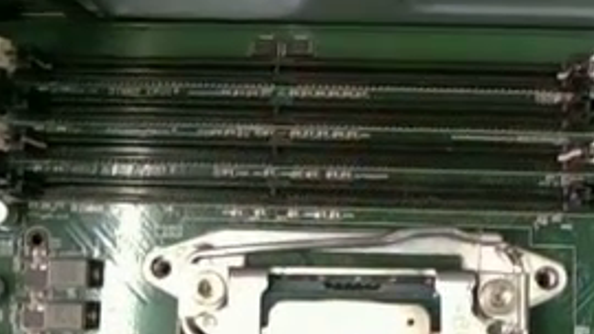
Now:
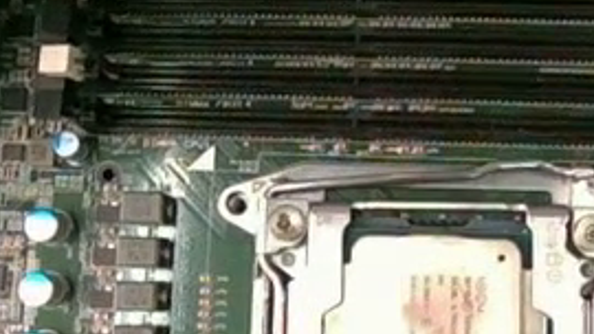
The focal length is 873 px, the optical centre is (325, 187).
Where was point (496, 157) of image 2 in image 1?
[408, 222]
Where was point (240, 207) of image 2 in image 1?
[164, 271]
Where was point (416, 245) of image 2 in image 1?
[331, 309]
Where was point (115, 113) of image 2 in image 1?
[43, 180]
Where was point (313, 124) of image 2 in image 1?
[234, 190]
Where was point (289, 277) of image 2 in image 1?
out of view
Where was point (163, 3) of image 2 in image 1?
[90, 72]
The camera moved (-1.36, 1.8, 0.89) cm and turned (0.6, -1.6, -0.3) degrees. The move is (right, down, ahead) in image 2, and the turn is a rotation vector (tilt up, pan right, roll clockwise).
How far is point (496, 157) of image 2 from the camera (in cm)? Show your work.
Same point in image 1: (408, 222)
Lens distortion: small
Without the rotation = (408, 222) rotated by (-0.6, 1.6, 0.3) degrees = (433, 232)
Shift in y = 232 - 157 = 75 px
Pixels from centre = 232 - 187 = 45 px
Depth = (focal length × move down - pixels from centre × move ahead) / shift = (873 × 1.8 - 45 × 0.89) / 75 = (1571.4 - 40.05) / 75 = 1531.35 / 75 = 20.4 cm
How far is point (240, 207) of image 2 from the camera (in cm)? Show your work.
Same point in image 1: (164, 271)
Lens distortion: small
Without the rotation = (164, 271) rotated by (-0.6, 1.6, 0.3) degrees = (188, 279)
Shift in y = 279 - 207 = 72 px
Pixels from centre = 279 - 187 = 92 px
Depth = (focal length × move down - pixels from centre × move ahead) / shift = (873 × 1.8 - 92 × 0.89) / 72 = (1571.4 - 81.88) / 72 = 1489.52 / 72 = 20.7 cm
